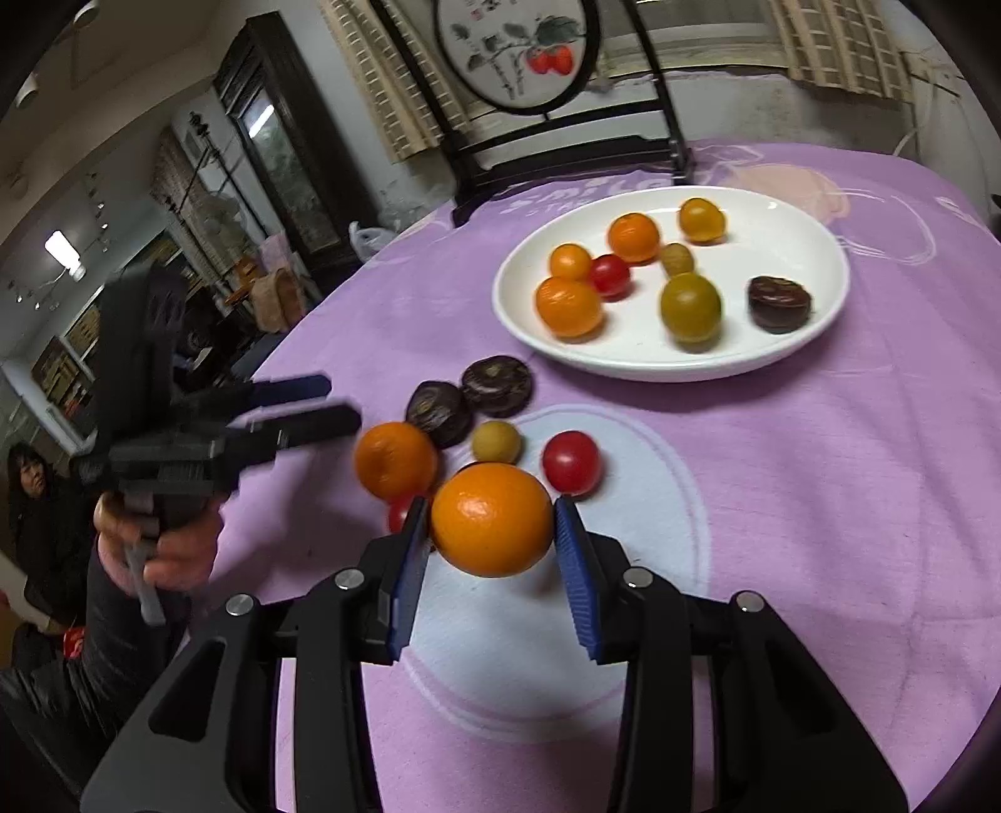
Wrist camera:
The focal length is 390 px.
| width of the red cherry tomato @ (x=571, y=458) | 2.6 centimeters |
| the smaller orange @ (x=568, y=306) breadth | 3.9 centimeters |
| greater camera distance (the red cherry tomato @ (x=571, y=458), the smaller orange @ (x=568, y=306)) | the smaller orange |
